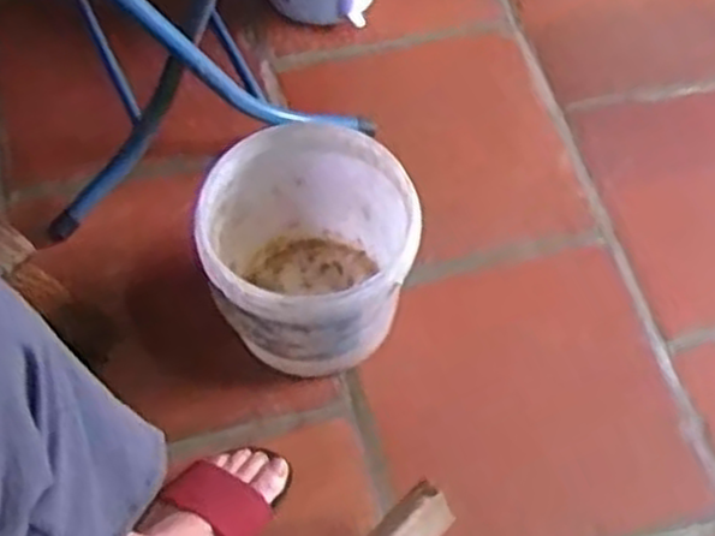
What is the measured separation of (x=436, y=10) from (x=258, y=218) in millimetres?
457

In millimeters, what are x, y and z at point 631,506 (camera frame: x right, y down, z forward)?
(283, 246, 938)

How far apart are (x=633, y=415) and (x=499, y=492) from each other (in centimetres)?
16.5

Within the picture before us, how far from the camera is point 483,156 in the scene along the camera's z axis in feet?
3.737

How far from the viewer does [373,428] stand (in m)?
0.959

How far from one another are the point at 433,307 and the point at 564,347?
0.499ft

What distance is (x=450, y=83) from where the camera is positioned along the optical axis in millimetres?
1174

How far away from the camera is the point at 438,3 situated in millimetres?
1275

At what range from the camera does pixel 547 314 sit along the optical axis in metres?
1.018

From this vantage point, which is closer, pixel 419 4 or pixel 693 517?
pixel 693 517

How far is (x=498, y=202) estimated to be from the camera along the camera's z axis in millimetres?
1118

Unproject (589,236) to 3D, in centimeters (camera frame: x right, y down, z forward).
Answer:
(27.5, -3.8, 108.0)

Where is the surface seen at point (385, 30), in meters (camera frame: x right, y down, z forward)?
(0.038, -0.325, 1.258)

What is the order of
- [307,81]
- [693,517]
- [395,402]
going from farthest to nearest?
[307,81]
[395,402]
[693,517]

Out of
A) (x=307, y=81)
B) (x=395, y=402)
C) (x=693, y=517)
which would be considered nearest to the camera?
(x=693, y=517)

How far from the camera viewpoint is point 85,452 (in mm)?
628

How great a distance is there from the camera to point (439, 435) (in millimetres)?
999

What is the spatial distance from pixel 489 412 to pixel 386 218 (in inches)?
9.49

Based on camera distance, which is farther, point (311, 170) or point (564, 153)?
point (564, 153)

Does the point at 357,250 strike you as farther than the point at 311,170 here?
Yes

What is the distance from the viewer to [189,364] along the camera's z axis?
1.008 metres

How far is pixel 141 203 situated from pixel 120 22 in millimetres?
235

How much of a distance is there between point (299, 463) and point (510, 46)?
1.987 ft
